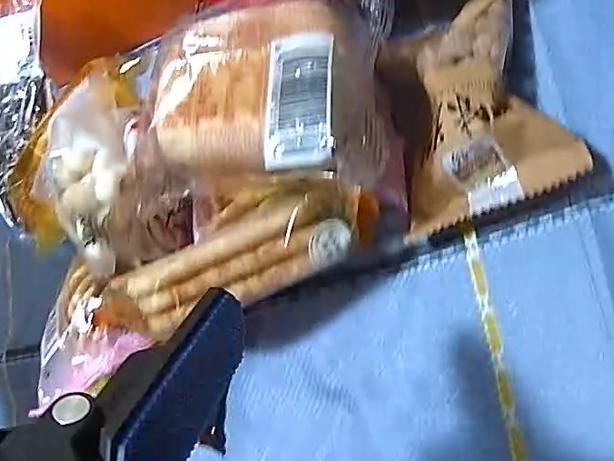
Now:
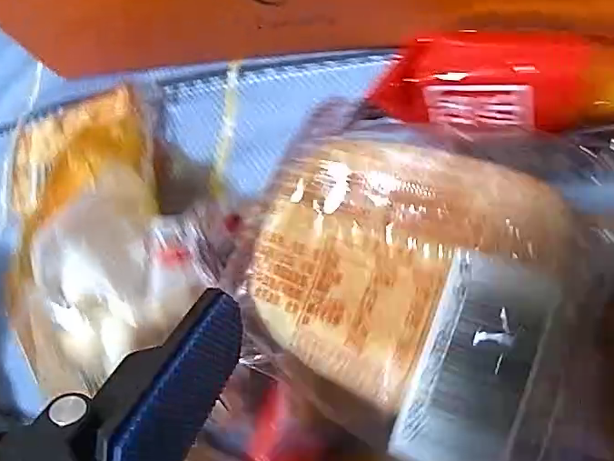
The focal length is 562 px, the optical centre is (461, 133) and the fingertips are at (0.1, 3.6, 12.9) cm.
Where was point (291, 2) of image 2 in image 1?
out of view
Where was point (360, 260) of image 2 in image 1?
[220, 75]
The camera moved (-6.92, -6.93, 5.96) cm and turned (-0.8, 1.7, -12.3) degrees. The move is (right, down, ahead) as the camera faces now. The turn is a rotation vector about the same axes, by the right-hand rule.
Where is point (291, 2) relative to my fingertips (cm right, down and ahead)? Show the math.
In image 1: out of view, so can't triangulate
Depth by eye ≈ 19.3 cm
Right of the camera ≈ -6.2 cm
Down from the camera ≈ -4.8 cm
Offset = (right, down, depth) - fingertips = (-6.2, -4.8, 19.3) - (0.1, 3.6, 12.9) = (-6.3, -8.4, 6.4) cm
Between the fingers? no
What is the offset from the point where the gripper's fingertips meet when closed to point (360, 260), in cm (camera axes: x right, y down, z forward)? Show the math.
In image 1: (220, 75)
Lens distortion: too large to triangulate
Depth by eye ≈ 11.1 cm
Right of the camera = (x - centre x) × depth / focal length = (360 - 461) × 11.1 / 562 = -2.0 cm
Down from the camera = (y - centre y) × depth / focal length = (260 - 133) × 11.1 / 562 = 2.5 cm
Offset = (right, down, depth) - fingertips = (-2.0, 2.5, 11.1) - (0.1, 3.6, 12.9) = (-2.1, -1.1, -1.8) cm
Between the fingers? maybe
